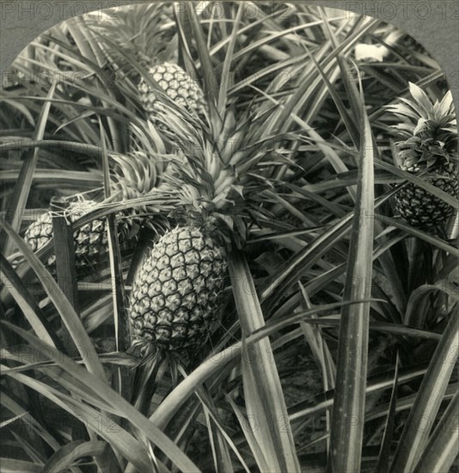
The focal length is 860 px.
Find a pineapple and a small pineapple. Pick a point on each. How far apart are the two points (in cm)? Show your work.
Pineapple: pixel (200, 229), depth ≈ 123.7 cm
Small pineapple: pixel (94, 232), depth ≈ 124.8 cm
Gap across the image ≈ 15.3 cm
Depth gap = 124.8 - 123.7 = 1.1 cm
Distance = sqrt(gap across the image^2 + depth gap^2) = sqrt(15.3^2 + 1.1^2) = 15.3 cm
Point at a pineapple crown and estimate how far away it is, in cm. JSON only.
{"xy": [224, 167], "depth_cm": 122.8}
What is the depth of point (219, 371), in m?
1.23
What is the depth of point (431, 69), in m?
1.29
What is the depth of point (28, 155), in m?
1.26
